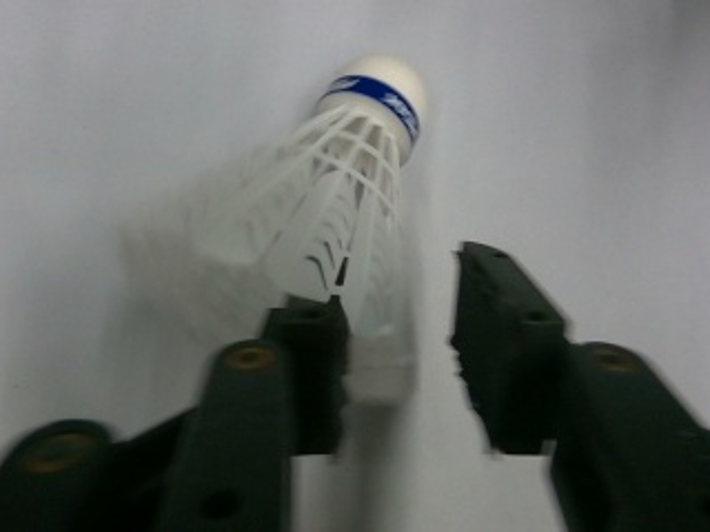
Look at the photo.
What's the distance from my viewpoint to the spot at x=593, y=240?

14 cm.

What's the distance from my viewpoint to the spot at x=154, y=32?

14 cm.

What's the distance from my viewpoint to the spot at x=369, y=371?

13 cm.

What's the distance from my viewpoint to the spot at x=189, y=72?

14 cm.

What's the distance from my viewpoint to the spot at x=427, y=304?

13 cm.

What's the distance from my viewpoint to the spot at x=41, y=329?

12 cm.

